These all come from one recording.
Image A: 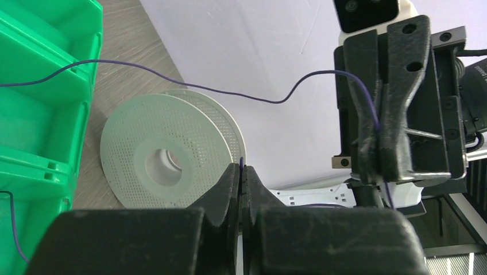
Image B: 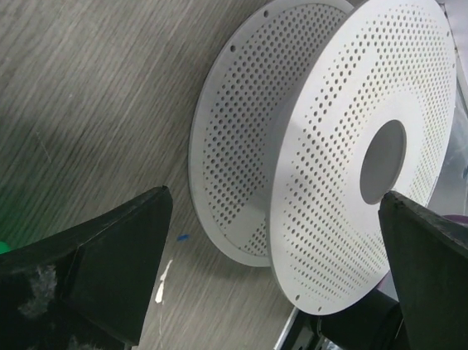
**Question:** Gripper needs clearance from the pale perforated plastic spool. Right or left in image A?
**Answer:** right

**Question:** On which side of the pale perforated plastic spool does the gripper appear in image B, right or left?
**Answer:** left

